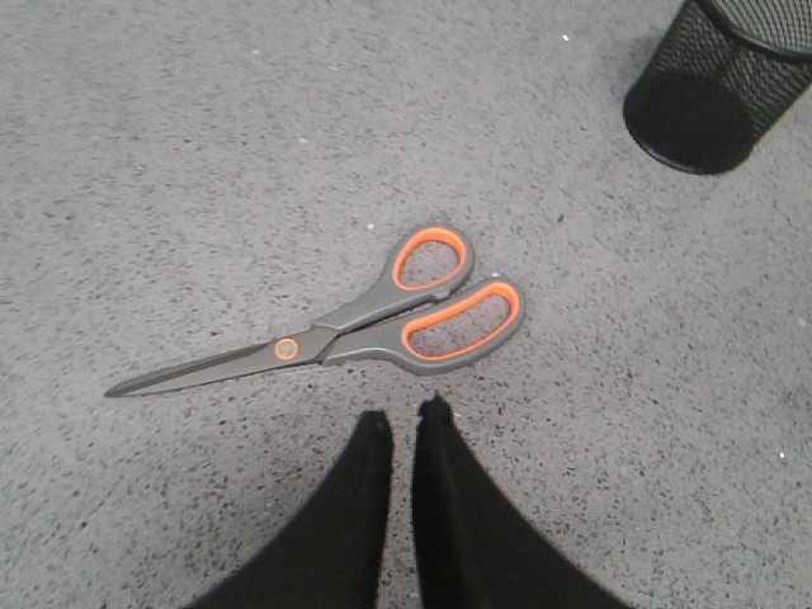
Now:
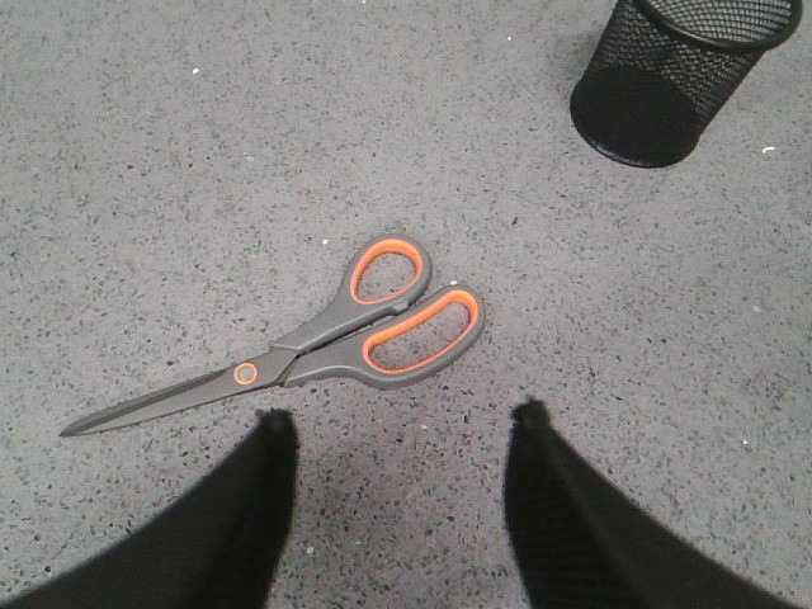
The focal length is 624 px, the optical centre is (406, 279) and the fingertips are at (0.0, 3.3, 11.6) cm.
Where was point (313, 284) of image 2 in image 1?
[356, 267]
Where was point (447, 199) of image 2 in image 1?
[493, 193]
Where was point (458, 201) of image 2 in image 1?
[505, 194]
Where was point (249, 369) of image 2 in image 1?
[290, 345]
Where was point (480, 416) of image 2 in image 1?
[514, 409]
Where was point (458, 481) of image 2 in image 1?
[489, 471]
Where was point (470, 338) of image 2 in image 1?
[508, 331]
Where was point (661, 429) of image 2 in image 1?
[697, 435]
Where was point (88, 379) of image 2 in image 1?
[134, 343]
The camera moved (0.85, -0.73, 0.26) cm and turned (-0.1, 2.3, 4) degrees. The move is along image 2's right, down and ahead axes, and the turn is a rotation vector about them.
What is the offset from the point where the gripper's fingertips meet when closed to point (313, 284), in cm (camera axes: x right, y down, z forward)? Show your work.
Match in image 1: (356, 267)
Lens distortion: small
Corrected for the turn = (356, 267) rotated by (0.1, -2.3, -4) degrees = (330, 270)
Parallax in x = 330 - 313 = 17 px
Pixels from centre = 330 - 406 = -76 px
Depth = (focal length × move right - pixels from centre × move ahead) / parallax = (624 × 0.85 - (-76) × 0.26) / 17 = (530.4 - (-19.76)) / 17 = 550.16 / 17 = 32.4 cm
Right of the camera = (x - centre x) × depth / focal length = (313 - 406) × 32.4 / 624 = -4.8 cm
Down from the camera = (y - centre y) × depth / focal length = (284 - 279) × 32.4 / 624 = 0.3 cm
From the fingertips = (right, down, depth) - fingertips = (-4.8, 0.3, 32.4) - (0.0, 3.3, 11.6) = (-4.8, -3.0, 20.8) cm
Would the fingertips close on that exact spot? no
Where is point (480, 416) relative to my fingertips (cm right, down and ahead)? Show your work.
Match in image 1: (514, 409)
Lens distortion: small
Corrected for the turn = (514, 409) rotated by (0.1, -2.3, -4) degrees = (497, 400)
Parallax in x = 497 - 480 = 17 px
Pixels from centre = 497 - 406 = 91 px
Depth = (focal length × move right - pixels from centre × move ahead) / parallax = (624 × 0.85 - 91 × 0.26) / 17 = (530.4 - 23.66) / 17 = 506.74 / 17 = 29.8 cm
Right of the camera = (x - centre x) × depth / focal length = (480 - 406) × 29.8 / 624 = 3.5 cm
Down from the camera = (y - centre y) × depth / focal length = (416 - 279) × 29.8 / 624 = 6.5 cm
From the fingertips = (right, down, depth) - fingertips = (3.5, 6.5, 29.8) - (0.0, 3.3, 11.6) = (3.5, 3.2, 18.2) cm
Would the fingertips close on that exact spot? no
